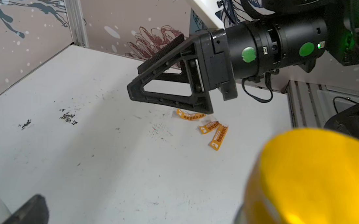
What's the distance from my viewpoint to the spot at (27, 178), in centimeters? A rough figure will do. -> 40 centimeters
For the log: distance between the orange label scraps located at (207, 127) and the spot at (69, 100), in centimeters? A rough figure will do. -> 35 centimeters
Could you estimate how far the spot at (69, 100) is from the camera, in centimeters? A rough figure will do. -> 54 centimeters
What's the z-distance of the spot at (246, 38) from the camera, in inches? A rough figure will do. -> 9 inches
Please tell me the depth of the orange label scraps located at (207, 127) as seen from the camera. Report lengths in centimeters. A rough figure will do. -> 51 centimeters
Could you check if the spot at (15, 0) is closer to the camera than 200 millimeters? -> nope
